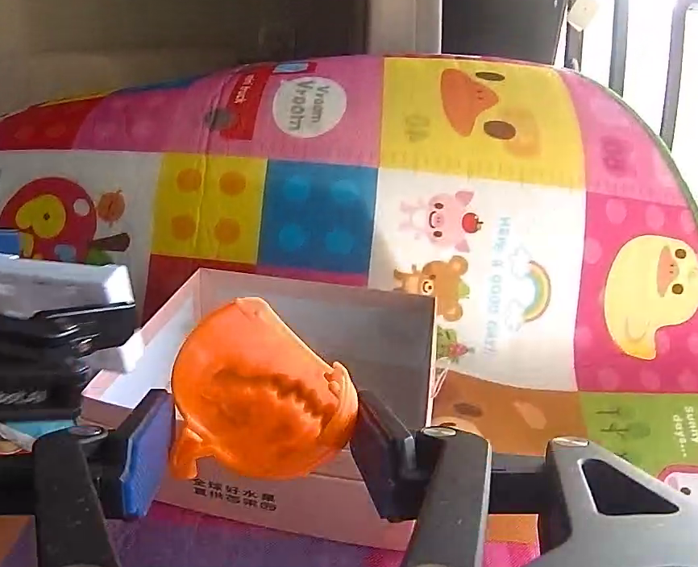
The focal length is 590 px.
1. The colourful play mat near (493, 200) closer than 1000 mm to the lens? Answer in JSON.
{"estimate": true}
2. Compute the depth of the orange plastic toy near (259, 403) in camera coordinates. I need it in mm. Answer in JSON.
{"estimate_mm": 120}
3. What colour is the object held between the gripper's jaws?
The object held between the jaws is orange.
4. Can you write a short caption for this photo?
A gripper holds an object in front of an open box, with a bright cartoon-patterned mat behind it.
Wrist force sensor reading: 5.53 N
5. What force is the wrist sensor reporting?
The wrist sensor is reporting a force of 5.53 N.
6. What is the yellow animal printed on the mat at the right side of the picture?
A duck
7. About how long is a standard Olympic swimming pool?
A standard Olympic swimming pool is 50 metres long.
